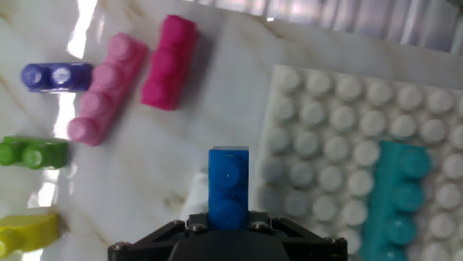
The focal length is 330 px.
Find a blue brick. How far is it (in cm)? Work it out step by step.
Pixel: (402, 167)
Opposite edges: (370, 199), (417, 208)
Size in pixels = √((417 - 370)² + (208 - 199)²) = 48 px
Physical size ≈ 4.7 cm
Distance = focal length · physical size / size in pixels = 330 · 4.7 / 48 = 32.3 cm
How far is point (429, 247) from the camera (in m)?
0.356
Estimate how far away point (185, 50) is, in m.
0.338
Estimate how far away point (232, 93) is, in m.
0.378
